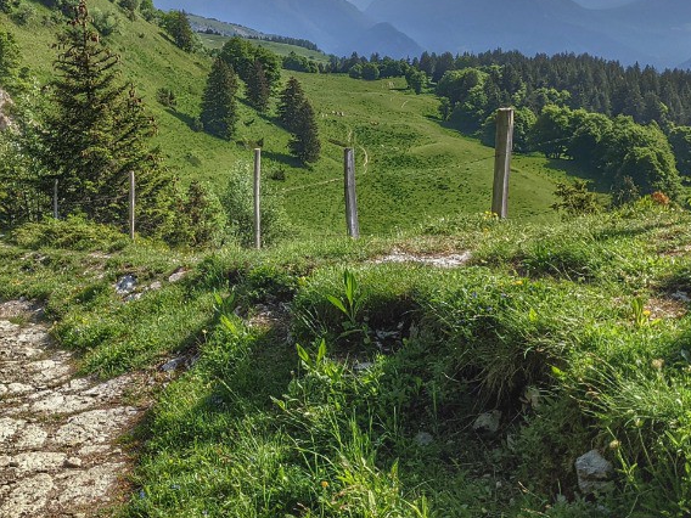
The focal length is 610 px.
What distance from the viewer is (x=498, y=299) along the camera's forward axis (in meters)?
5.26

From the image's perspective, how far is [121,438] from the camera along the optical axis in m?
5.90

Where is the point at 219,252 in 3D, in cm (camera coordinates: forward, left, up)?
(1108, 237, 13)

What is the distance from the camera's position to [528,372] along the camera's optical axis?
4.68 metres

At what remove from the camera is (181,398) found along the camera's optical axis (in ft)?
20.2

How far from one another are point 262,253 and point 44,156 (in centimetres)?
3042

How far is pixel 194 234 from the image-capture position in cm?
4214

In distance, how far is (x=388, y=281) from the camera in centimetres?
646

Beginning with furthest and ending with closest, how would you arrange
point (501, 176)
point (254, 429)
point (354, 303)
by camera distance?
point (501, 176) → point (354, 303) → point (254, 429)

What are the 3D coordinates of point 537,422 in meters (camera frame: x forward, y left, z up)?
(4.32, -1.15, -1.01)

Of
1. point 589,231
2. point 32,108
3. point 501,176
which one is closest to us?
point 589,231

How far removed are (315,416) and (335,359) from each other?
36.5 inches

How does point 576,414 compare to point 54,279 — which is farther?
point 54,279

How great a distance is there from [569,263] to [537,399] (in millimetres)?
2746

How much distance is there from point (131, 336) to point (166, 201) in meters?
32.5

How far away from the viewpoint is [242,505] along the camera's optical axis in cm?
429

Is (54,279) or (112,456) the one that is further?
(54,279)

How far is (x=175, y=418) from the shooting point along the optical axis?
581 centimetres

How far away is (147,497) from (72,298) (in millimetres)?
8003

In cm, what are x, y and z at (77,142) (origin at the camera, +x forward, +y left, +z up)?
(3334, 1589, 684)

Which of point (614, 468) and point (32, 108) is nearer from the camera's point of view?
point (614, 468)

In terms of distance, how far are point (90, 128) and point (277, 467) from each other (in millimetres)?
33300

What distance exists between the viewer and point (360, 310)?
6.29 metres
